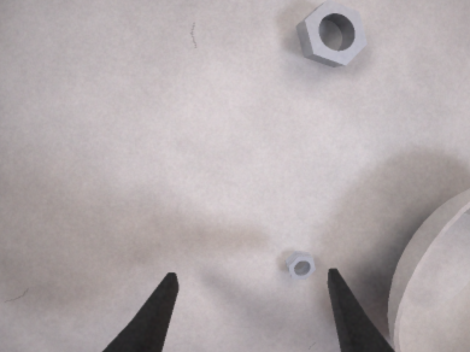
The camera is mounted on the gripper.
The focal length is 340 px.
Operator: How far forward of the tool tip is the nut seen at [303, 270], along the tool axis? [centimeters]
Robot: about 2.6 centimeters
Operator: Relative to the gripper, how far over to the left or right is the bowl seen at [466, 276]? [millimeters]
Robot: 142 millimeters right
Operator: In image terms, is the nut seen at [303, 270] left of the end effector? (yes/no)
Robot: no
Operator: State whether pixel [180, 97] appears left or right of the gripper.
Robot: left
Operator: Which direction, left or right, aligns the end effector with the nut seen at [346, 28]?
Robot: right
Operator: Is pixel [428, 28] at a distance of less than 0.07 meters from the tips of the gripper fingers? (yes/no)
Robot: no
